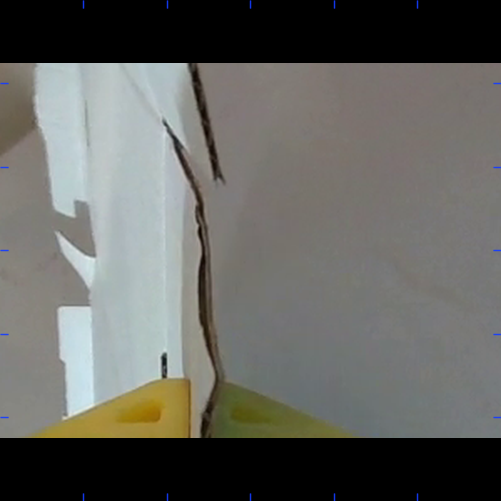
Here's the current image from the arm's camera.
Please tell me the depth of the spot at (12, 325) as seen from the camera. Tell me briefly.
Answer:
566mm or so.
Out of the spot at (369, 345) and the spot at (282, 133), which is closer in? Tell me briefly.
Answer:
Closer: the spot at (369, 345)
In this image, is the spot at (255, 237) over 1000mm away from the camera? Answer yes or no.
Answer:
no
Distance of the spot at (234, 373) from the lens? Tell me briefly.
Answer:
Roughly 459mm from the viewpoint.
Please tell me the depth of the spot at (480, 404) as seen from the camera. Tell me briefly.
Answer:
Looks like 390mm.
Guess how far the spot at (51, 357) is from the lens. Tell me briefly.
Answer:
I'd say 531mm.
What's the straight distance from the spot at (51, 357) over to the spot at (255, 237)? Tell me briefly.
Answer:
roughly 192mm
